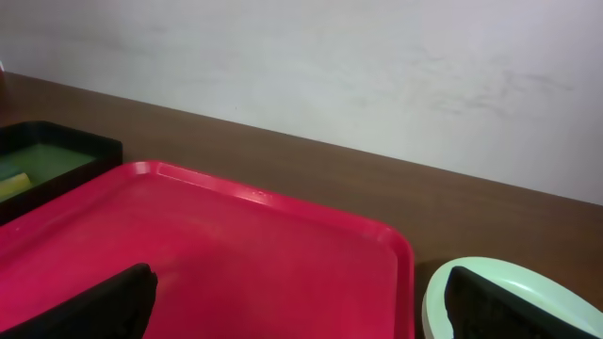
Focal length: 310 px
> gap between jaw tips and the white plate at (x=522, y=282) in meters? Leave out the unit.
0.326
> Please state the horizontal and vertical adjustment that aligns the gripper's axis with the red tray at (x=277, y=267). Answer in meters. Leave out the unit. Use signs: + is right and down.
(-0.024, 0.158)
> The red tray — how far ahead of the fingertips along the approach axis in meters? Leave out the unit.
0.177
